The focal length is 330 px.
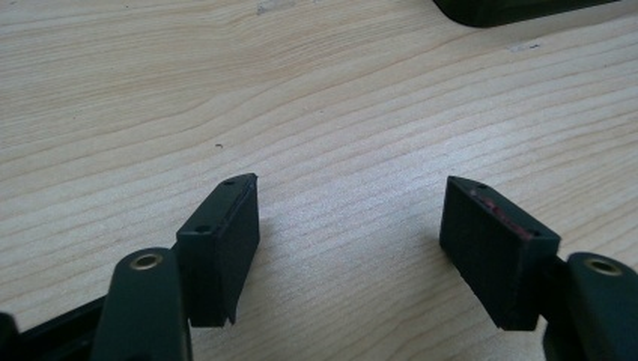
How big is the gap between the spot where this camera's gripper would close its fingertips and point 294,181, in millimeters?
22

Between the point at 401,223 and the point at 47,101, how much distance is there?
154mm

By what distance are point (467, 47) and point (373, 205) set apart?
0.331ft

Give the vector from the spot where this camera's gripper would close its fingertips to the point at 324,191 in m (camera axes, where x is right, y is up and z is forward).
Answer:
(-0.008, 0.003, 0.007)

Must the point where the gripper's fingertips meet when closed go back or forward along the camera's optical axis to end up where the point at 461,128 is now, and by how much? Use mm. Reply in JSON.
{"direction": "forward", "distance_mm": 22}

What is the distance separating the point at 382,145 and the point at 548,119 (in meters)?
0.07

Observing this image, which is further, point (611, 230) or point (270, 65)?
point (270, 65)

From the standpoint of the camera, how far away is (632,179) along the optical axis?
0.12 m

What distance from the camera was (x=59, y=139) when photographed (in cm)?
12.9

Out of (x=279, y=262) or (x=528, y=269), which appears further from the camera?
(x=279, y=262)

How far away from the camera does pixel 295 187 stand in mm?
121

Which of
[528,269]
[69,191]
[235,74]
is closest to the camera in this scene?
[528,269]

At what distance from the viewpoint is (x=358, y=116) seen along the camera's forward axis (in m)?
0.14

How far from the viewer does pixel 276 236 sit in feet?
0.37

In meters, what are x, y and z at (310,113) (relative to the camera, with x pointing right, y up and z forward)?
(-0.004, 0.028, 0.138)

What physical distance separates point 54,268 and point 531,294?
0.13 m

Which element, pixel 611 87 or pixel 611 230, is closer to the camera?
pixel 611 230

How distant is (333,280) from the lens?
10.5 centimetres

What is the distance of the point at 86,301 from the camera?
0.328 feet

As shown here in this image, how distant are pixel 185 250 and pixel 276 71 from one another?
0.11 metres

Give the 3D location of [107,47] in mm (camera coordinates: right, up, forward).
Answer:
(-101, 64, 155)

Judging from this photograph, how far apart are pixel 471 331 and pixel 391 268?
1.16 inches

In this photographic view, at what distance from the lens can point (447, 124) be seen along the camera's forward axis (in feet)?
0.45

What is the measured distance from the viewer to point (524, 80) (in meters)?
0.15

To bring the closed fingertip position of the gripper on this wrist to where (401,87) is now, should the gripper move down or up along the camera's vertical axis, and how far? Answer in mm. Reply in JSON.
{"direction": "up", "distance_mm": 49}

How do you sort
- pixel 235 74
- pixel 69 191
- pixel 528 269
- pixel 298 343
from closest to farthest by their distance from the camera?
pixel 528 269 < pixel 298 343 < pixel 69 191 < pixel 235 74

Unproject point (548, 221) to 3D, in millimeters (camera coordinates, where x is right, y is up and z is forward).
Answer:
(82, -15, 116)
